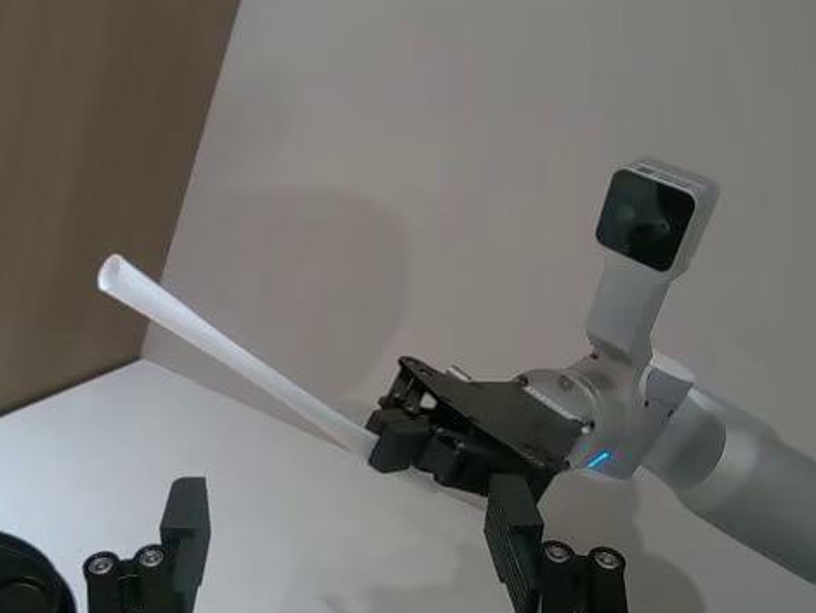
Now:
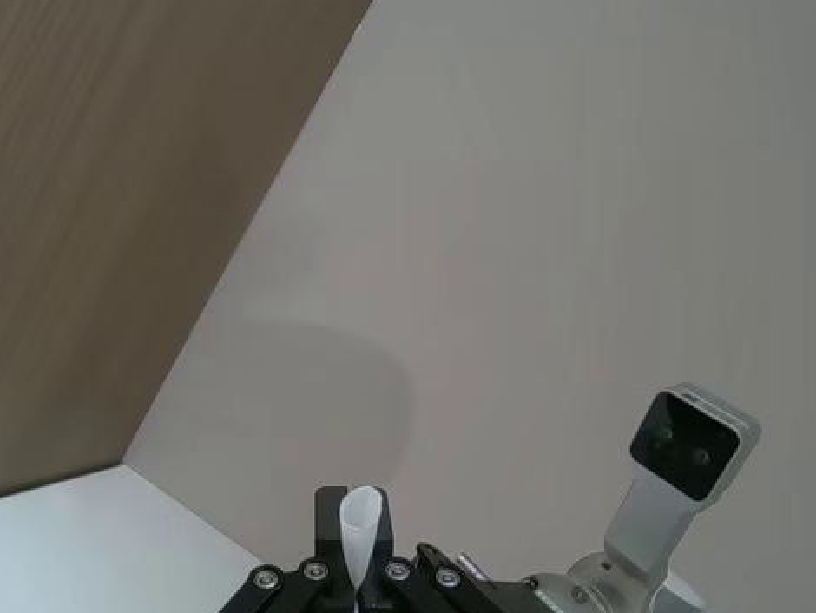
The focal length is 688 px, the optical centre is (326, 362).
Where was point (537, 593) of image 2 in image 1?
[526, 388]
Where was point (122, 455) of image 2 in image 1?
[139, 349]
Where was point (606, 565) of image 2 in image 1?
[594, 355]
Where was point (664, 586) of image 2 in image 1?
[652, 365]
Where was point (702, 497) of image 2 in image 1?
[667, 267]
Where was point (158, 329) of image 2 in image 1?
[143, 218]
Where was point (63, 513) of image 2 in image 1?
[91, 409]
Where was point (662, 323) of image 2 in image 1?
[644, 117]
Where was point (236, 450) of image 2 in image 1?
[245, 324]
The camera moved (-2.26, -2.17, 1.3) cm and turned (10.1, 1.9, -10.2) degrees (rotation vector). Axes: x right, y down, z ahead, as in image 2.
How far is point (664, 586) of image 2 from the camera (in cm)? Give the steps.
In image 1: (652, 365)
Lens distortion: small
With the camera's turn undone = (652, 365) rotated by (-10.1, -1.9, 10.2) degrees = (615, 543)
Shift in x = 615 - 664 = -49 px
Pixels from centre = 615 - 326 = 289 px
Depth = (focal length * move right - pixels from centre * move ahead) / shift = (688 * (-2.26) - 289 * 1.3) / (-49) = (-1554.88 - 375.7) / (-49) = -1930.58 / (-49) = 39.4 cm
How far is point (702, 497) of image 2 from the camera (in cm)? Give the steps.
In image 1: (667, 267)
Lens distortion: small
With the camera's turn undone = (667, 267) rotated by (-10.1, -1.9, 10.2) degrees = (639, 448)
Shift in x = 639 - 702 = -63 px
Pixels from centre = 639 - 326 = 313 px
Depth = (focal length * move right - pixels from centre * move ahead) / shift = (688 * (-2.26) - 313 * 1.3) / (-63) = (-1554.88 - 406.9) / (-63) = -1961.78 / (-63) = 31.1 cm
